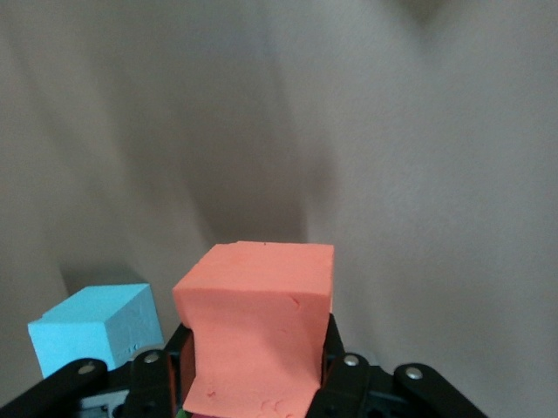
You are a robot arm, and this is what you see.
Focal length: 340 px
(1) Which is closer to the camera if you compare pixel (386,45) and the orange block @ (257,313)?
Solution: orange block @ (257,313)
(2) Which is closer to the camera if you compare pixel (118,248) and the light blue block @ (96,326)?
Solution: light blue block @ (96,326)
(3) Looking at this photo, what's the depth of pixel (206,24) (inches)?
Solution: 8.6
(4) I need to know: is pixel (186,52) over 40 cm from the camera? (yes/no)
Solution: No.
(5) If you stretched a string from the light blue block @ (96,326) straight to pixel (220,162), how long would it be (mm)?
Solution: 136
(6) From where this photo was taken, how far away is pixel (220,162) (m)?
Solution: 0.237
